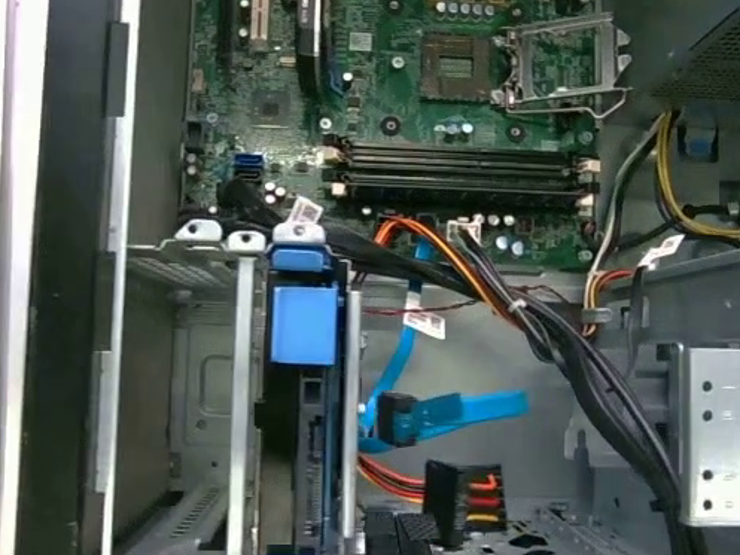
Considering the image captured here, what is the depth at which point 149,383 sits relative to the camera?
29.6 centimetres

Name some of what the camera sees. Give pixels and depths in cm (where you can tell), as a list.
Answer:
- disk (304, 426): 20.1 cm
- loose blue cable (437, 415)

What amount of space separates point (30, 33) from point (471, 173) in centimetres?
28.6

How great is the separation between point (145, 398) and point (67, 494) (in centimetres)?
11.5

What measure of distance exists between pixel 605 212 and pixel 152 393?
0.283 metres

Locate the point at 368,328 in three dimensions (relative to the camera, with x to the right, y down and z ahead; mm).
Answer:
(-1, 31, 356)

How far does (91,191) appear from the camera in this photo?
7.28 inches

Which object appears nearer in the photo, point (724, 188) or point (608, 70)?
point (608, 70)

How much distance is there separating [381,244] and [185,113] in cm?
15.3

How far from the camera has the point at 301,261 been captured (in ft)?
0.649

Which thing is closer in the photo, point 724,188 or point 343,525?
point 343,525

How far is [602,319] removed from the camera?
31.9 cm

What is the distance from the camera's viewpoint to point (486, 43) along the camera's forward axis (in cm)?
36.4

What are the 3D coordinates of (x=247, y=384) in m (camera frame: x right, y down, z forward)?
(-0.042, 0.037, 0.201)

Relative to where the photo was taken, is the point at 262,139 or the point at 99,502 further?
the point at 262,139

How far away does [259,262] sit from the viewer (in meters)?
0.207

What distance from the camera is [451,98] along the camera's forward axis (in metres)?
0.359

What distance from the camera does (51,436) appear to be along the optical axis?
17.5 centimetres
